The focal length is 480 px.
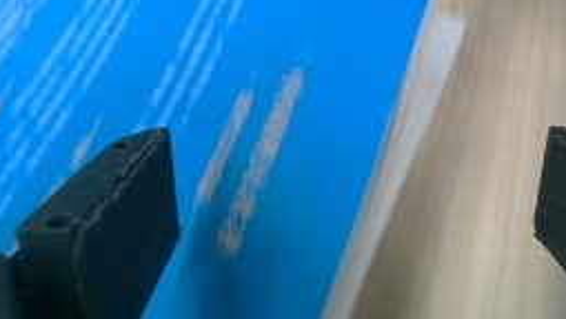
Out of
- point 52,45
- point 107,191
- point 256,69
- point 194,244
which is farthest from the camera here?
point 52,45

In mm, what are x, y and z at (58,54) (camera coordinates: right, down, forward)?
(-77, -37, 167)

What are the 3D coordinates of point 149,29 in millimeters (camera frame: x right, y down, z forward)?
(-46, -45, 167)

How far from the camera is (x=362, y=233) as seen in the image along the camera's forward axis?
0.151 m

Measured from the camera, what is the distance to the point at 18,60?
6.64 inches

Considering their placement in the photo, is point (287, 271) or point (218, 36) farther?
point (218, 36)

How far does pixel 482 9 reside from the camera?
0.190 metres

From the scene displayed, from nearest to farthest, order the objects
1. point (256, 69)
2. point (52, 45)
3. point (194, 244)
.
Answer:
point (194, 244)
point (256, 69)
point (52, 45)

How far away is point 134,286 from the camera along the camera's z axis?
0.080m

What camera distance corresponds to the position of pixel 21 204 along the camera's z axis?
0.463 feet

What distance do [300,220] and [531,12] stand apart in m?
0.133

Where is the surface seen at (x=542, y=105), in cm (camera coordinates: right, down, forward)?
(9.2, -1.9, 16.5)

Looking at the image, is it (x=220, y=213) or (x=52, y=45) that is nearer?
(x=220, y=213)

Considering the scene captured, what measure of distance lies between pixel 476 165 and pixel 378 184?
33mm

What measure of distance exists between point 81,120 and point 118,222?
0.092 m

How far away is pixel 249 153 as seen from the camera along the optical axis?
0.134 m

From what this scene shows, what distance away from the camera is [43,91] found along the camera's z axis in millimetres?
162

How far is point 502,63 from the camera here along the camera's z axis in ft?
0.576

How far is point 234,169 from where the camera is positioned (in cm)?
13.2

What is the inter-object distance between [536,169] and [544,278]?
0.036m

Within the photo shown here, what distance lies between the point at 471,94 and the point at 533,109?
0.071ft

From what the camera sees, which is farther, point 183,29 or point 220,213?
point 183,29

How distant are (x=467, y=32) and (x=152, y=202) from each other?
150 millimetres
